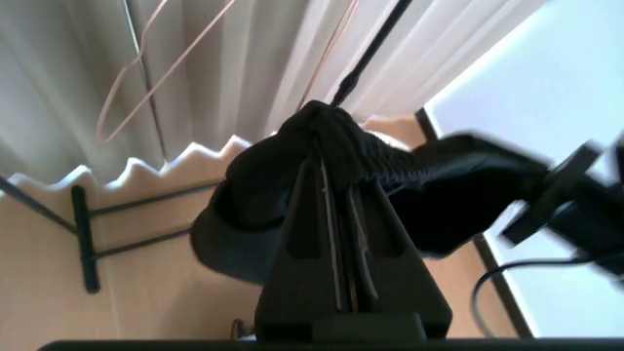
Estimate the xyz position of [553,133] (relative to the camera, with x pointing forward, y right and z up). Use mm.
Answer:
(1242, 968, 161)

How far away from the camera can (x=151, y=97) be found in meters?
0.899

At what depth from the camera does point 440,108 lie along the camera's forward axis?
1.728 m

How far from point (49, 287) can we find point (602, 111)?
1992 millimetres

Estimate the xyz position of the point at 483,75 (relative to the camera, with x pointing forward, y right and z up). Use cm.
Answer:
(146.0, 80.7, 45.5)

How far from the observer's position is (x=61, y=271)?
3.590 ft

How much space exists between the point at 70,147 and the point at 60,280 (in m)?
0.460

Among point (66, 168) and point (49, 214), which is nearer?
point (49, 214)

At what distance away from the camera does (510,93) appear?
53.61 inches

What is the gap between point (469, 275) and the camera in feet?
5.101

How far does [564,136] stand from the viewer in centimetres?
121.4

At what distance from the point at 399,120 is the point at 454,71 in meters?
0.428

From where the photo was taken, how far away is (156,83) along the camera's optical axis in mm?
858

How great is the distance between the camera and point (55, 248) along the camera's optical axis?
1115 mm

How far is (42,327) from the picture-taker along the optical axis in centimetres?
102.1

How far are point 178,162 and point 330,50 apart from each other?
0.795 metres

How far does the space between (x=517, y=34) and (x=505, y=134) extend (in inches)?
16.30

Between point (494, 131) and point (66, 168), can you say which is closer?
point (66, 168)

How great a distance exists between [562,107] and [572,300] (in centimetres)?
80.5

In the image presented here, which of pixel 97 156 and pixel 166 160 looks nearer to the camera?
pixel 97 156

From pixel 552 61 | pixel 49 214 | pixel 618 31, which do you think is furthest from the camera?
pixel 552 61

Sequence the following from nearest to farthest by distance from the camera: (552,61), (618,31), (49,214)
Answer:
(49,214), (618,31), (552,61)

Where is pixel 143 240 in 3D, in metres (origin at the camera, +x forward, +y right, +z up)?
(1.205, -0.624, -0.252)
